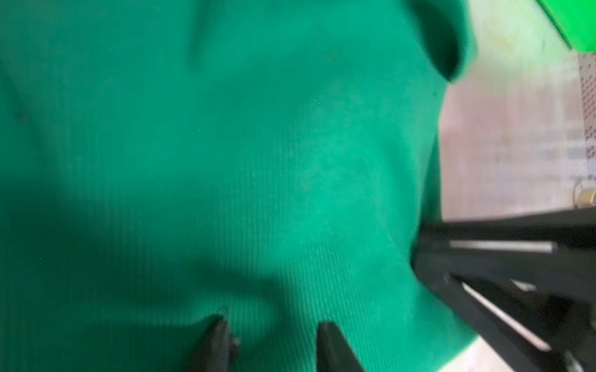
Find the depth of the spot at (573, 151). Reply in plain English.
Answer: That's 44.6 centimetres.
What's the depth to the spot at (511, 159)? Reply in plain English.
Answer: I'd estimate 28.3 centimetres.
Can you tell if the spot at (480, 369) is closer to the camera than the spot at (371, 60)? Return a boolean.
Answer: false
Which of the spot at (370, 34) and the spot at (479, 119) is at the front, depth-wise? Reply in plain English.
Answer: Going with the spot at (370, 34).
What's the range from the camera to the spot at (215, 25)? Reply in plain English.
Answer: I'd estimate 8.0 centimetres.
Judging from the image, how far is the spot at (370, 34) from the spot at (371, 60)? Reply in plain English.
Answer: Straight line: 0.9 centimetres.
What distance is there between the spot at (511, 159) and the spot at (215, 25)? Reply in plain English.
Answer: Roughly 28.5 centimetres in a straight line.
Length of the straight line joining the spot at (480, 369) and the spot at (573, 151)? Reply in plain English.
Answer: That's roughly 35.5 centimetres.
